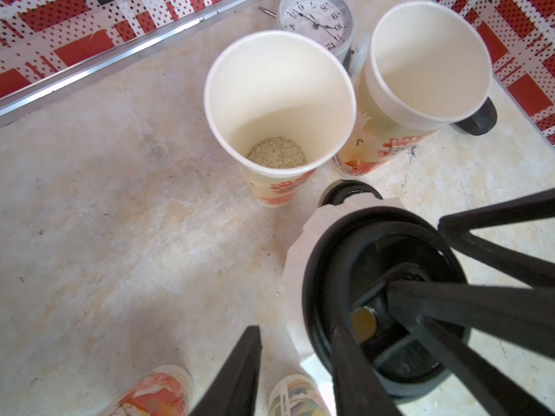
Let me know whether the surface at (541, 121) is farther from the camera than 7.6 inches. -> yes
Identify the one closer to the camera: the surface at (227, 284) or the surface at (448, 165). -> Looking at the surface at (227, 284) and the surface at (448, 165), the camera sits closer to the surface at (227, 284).
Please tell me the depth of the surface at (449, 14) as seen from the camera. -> The image puts the surface at (449, 14) at a depth of 6.2 inches.
